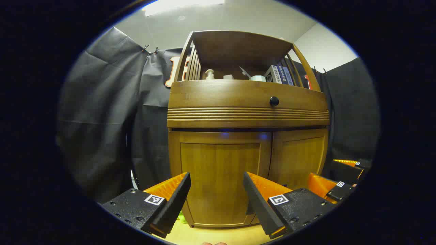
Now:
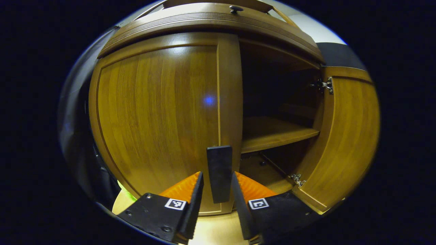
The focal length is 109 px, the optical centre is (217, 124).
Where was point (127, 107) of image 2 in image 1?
[209, 174]
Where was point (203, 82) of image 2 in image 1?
[251, 164]
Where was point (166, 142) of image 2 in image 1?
[228, 189]
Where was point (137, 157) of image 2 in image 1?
[206, 196]
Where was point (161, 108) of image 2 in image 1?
[229, 176]
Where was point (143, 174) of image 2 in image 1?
[205, 204]
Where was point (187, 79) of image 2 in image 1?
[244, 163]
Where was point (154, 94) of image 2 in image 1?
[227, 170]
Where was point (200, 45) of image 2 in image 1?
[251, 144]
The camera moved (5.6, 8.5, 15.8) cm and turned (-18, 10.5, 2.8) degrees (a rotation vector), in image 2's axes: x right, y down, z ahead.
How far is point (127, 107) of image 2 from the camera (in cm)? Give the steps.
In image 1: (209, 174)
Lens distortion: too large to triangulate
Depth by eye ≈ 10.5 cm
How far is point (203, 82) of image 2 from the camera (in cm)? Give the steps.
In image 1: (251, 164)
Lens distortion: too large to triangulate
Depth by eye ≈ 12.0 cm
